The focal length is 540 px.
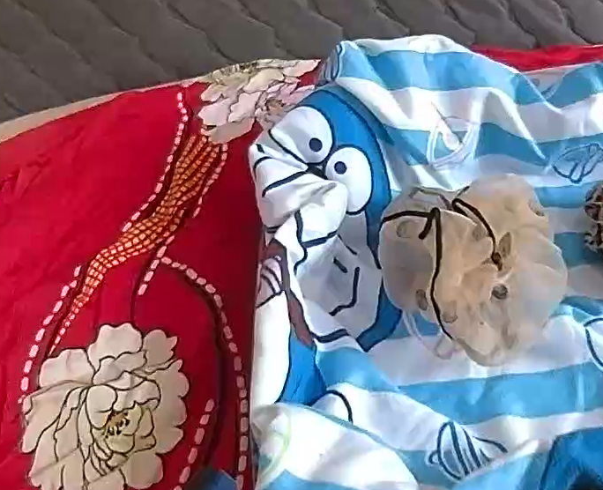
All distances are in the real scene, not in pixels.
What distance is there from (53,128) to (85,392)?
261 mm

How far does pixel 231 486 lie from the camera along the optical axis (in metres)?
0.109

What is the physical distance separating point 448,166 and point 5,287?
0.857 ft

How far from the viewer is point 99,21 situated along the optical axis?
0.488 m

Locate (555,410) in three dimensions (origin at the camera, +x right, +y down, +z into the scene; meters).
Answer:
(0.103, 0.067, 0.198)

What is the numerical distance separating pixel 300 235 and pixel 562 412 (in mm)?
132

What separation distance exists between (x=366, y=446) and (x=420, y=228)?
0.314 feet

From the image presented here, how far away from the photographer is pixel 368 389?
20.8cm

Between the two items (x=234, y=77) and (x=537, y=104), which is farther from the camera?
(x=234, y=77)

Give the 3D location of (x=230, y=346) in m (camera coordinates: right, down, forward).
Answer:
(-0.033, 0.046, 0.248)

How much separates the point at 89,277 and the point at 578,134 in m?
0.277

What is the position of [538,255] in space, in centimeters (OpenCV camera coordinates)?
(10.1, 0.3, 21.9)

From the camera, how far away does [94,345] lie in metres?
0.253

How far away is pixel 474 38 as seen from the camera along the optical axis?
1.673ft

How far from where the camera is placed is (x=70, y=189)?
0.351 meters

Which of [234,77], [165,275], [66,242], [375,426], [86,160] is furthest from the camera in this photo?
[234,77]

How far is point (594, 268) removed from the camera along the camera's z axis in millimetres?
248

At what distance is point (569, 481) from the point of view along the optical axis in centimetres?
14.6

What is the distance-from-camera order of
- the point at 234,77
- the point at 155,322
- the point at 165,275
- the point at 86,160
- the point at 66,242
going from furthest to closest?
the point at 234,77 > the point at 86,160 > the point at 66,242 > the point at 165,275 > the point at 155,322

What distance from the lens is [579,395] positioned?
7.89 inches

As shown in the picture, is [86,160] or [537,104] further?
[86,160]

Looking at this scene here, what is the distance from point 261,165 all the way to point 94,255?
0.369 ft

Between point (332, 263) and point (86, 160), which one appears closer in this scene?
point (332, 263)
